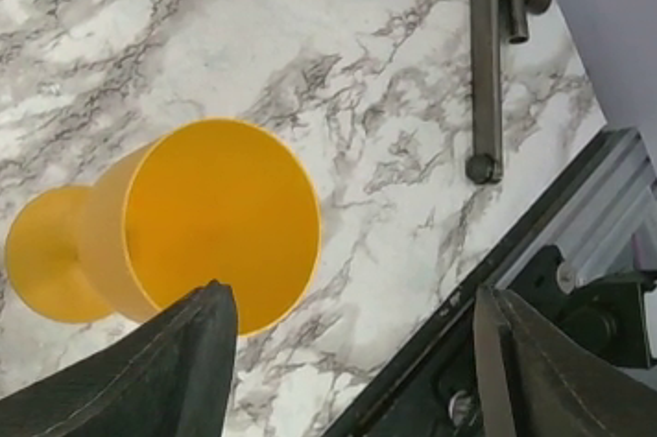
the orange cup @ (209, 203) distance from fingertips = 193 mm
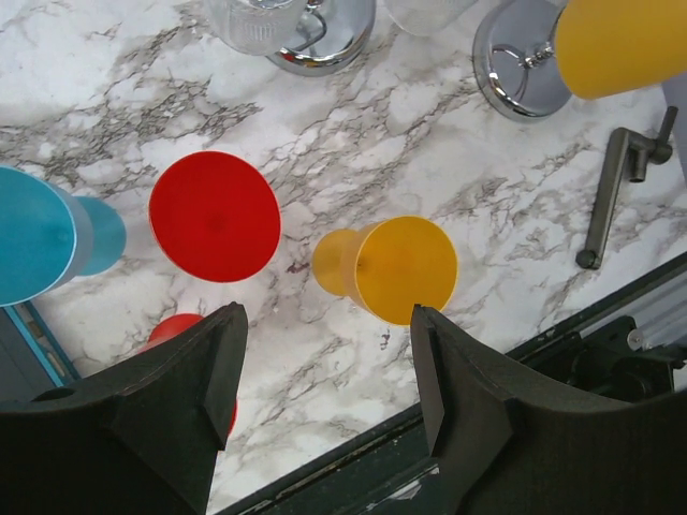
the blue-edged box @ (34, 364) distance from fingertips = 333 mm
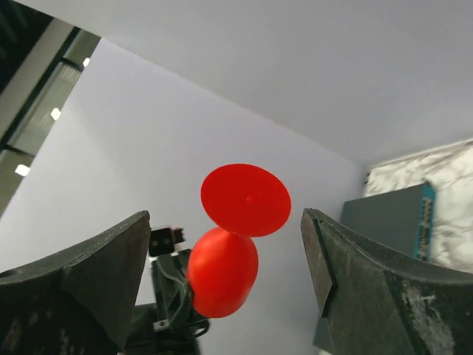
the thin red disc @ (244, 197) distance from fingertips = 80 mm
